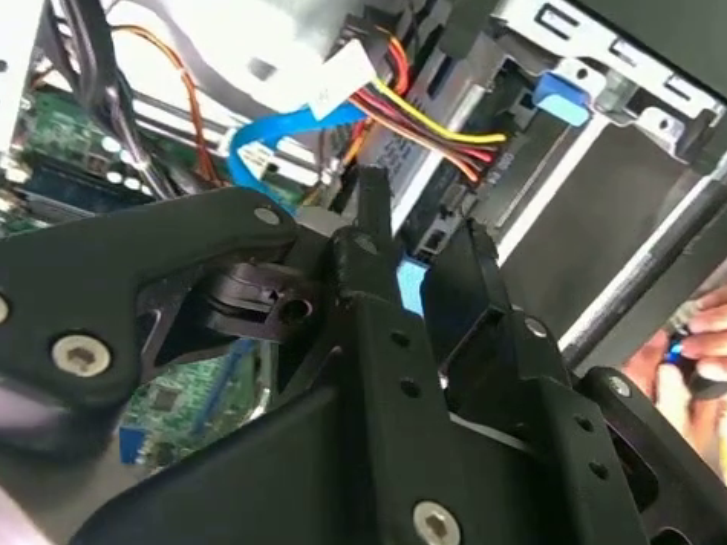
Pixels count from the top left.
Q: Estimate the distance from the camera to the spot at (684, 182). Report lengths in centimetres. Digits only.
A: 20.2
Q: Estimate the distance from the camera to the spot at (9, 45). Report lengths in centimetres. Digits only.
A: 14.7
Q: Estimate the distance from the camera to the spot at (467, 117). Report lengths in centimetres. Digits only.
A: 19.1
Q: Estimate the distance from the camera to the spot at (114, 66). Report lengths in centimetres. Digits only.
A: 19.9
Q: Estimate the distance from the camera to the spot at (48, 290). Report lengths in centimetres. Digits only.
A: 7.2
Q: Estimate the distance from the camera to the spot at (374, 366). Report lengths in centimetres. Digits only.
A: 8.1
